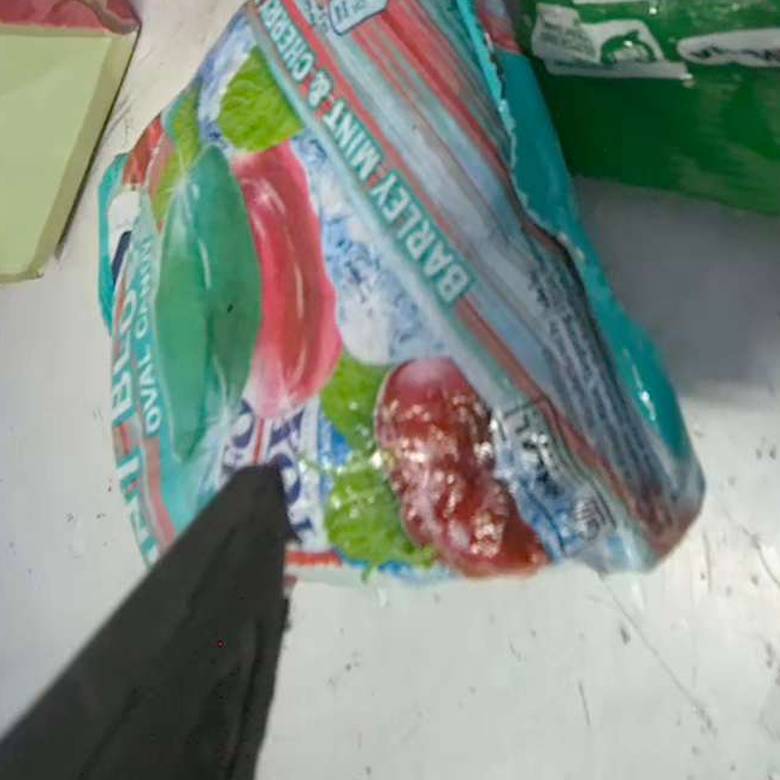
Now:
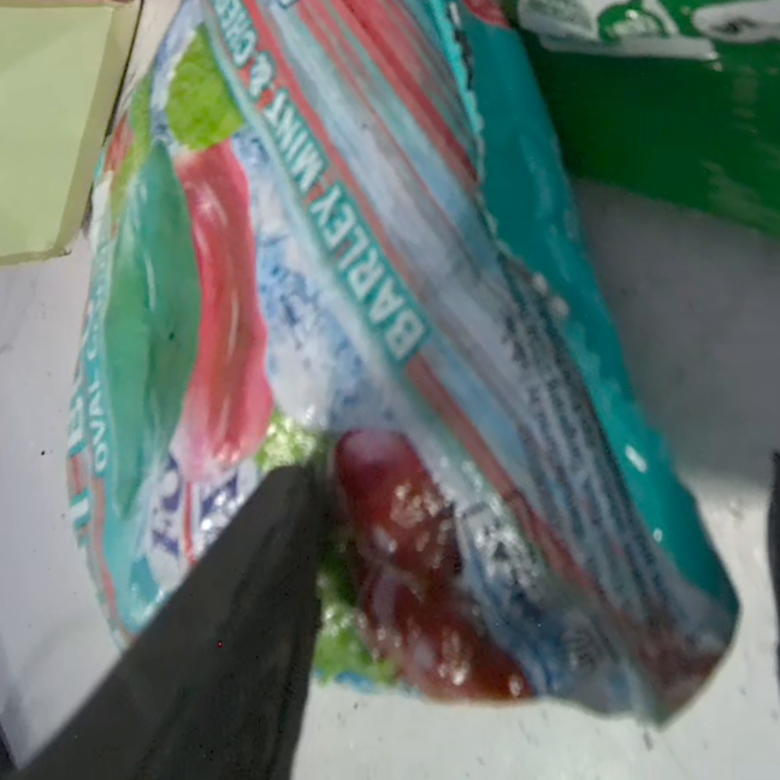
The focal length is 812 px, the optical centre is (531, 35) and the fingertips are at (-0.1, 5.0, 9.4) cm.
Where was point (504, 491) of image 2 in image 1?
[533, 396]
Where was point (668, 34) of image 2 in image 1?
[655, 58]
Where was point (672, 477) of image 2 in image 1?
[661, 376]
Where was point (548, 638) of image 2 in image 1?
[563, 511]
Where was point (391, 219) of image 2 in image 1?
[440, 198]
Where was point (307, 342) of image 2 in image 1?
[371, 296]
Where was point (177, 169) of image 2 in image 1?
[233, 168]
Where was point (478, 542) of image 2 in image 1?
[510, 438]
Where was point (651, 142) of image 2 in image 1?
[633, 143]
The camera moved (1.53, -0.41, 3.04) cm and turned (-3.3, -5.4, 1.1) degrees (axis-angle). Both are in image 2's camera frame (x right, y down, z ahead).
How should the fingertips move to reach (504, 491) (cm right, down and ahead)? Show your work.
Same point in image 1: (533, 396)
Lens distortion: small
Corrected for the turn = (533, 396) rotated by (3.3, 5.4, -1.1) degrees = (615, 342)
Shift in y = 342 - 491 = -149 px
Pixels from centre = 342 - 35 = 307 px
Depth = (focal length * move down - pixels from centre * move ahead) / shift = (812 * (-0.41) - 307 * 3.04) / (-149) = (-332.92 - 933.28) / (-149) = -1266.2 / (-149) = 8.5 cm
Right of the camera ~ -0.3 cm
Down from the camera ~ 4.5 cm
From the fingertips = (right, down, depth) - fingertips = (-0.3, 4.5, 8.5) - (-0.1, 5.0, 9.4) = (-0.2, -0.5, -0.9) cm
If I closed now, would that point be between the fingertips? yes
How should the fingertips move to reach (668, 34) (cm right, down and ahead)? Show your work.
Same point in image 1: (655, 58)
Lens distortion: small
Corrected for the turn = (655, 58) rotated by (3.3, 5.4, -1.1) degrees = (735, 8)
Shift in x = 735 - 668 = 67 px
Pixels from centre = 735 - 531 = 204 px
Depth = (focal length * move right - pixels from centre * move ahead) / shift = (812 * 1.53 - 204 * 3.04) / 67 = (1242.36 - 620.16) / 67 = 622.2 / 67 = 9.3 cm
Right of the camera = (x - centre x) * depth / focal length = (668 - 531) * 9.3 / 812 = 1.6 cm
Down from the camera = (y - centre y) * depth / focal length = (34 - 35) * 9.3 / 812 = 0.0 cm
From the fingertips = (right, down, depth) - fingertips = (1.6, 0.0, 9.3) - (-0.1, 5.0, 9.4) = (1.7, -5.0, -0.1) cm
If I closed now, would that point be between the fingertips? no
